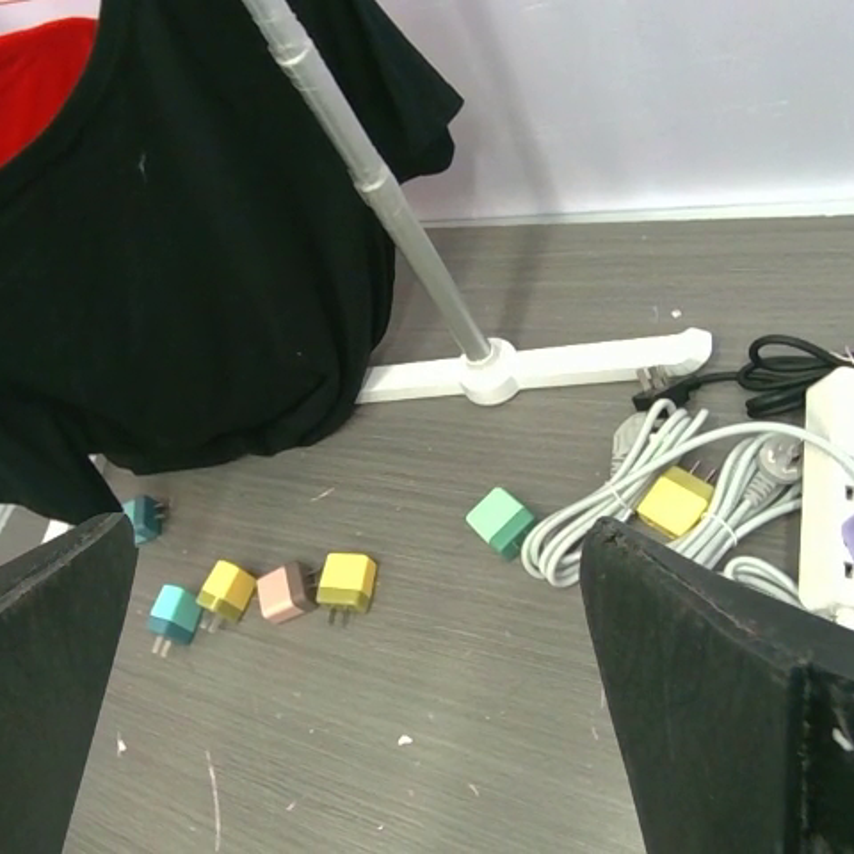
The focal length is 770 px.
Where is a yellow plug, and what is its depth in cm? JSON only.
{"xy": [673, 506], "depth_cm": 55.9}
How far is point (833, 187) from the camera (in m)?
0.656
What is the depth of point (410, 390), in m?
0.733
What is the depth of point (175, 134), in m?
0.502
